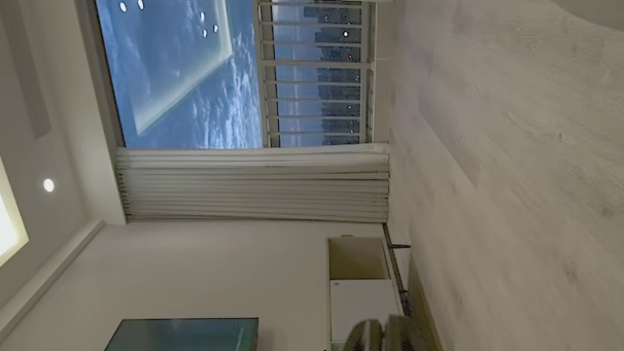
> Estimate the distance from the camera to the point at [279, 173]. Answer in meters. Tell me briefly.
3.9m.
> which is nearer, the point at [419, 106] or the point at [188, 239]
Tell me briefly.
Pretty sure it's the point at [419, 106].
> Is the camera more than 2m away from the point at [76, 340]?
Yes.
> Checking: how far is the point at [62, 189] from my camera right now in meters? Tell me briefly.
About 3.9m from the camera.
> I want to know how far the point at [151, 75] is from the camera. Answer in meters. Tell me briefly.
About 4.0m.
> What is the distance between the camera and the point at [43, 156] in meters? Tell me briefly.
3.8m or so.
